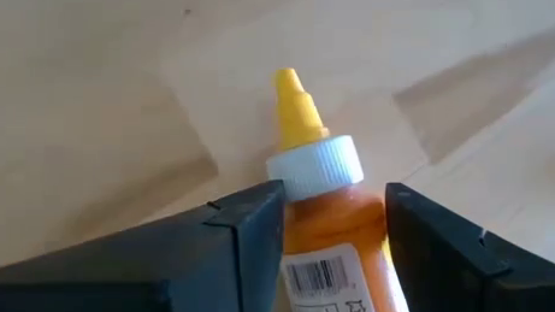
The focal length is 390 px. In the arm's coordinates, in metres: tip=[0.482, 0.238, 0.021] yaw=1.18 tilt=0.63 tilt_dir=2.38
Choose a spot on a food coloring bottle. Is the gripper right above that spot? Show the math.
Food coloring bottle: at (330, 245)
Where the gripper would land: (339, 198)
Error right in the picture ≈ -0.005 m
Error up in the picture ≈ -0.012 m
Picture right, in the arm's axes = (cos(yaw), sin(yaw)) = (cos(1.18), sin(1.18)) = (0.381, 0.925)
Picture up, in the arm's axes = (-sin(yaw), cos(yaw)) = (-0.925, 0.381)
Move = error right × picture right + error up × picture up = -0.005 × (0.381, 0.925) + (-0.012) × (-0.925, 0.381) = (0.009, -0.009) m
New position = tip + move = (0.482, 0.238) + (0.009, -0.009) = (0.491, 0.229) m
Length of the move = √(0.009² + (-0.009)²) = 0.013 m
Lined up (within 0.02 m)? 0.013 < 0.02, so yes
